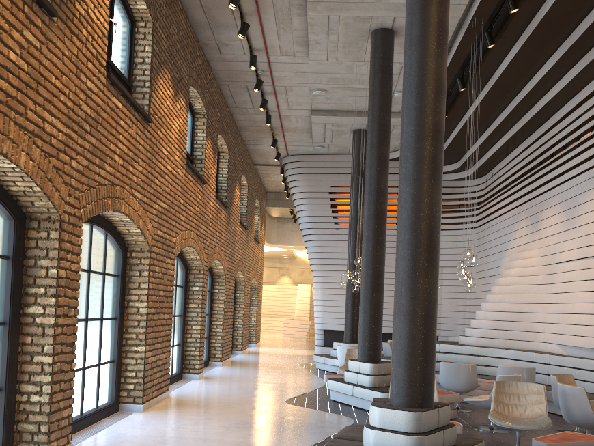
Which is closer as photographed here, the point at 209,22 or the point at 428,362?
the point at 428,362

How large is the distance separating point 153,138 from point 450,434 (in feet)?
18.0

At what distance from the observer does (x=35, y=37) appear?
4.97 meters

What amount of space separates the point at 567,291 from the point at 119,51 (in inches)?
314

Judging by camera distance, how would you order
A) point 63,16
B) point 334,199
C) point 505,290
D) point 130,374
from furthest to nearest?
point 334,199, point 505,290, point 130,374, point 63,16

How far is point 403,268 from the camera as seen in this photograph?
16.7ft

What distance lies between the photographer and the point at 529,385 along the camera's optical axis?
6836 millimetres

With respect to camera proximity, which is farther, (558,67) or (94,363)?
(558,67)

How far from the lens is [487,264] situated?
1533 cm

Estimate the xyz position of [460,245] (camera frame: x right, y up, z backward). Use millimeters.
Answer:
(4607, -644, -17049)

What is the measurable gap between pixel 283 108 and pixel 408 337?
10.2 m

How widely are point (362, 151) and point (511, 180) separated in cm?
359

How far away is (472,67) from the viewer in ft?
37.9

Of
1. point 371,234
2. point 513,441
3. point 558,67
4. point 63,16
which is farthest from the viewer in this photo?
point 558,67

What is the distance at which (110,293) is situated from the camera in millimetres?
7745

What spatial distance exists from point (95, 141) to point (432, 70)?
3.34m

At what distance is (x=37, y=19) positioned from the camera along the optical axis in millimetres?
4979

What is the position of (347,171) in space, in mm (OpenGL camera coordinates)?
(1490, 1519, -18220)

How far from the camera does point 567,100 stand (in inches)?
437

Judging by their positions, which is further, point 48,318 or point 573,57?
point 573,57

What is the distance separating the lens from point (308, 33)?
33.8ft

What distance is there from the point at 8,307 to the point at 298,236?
26003 mm

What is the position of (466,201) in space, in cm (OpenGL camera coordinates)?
(481, 58, -1730)
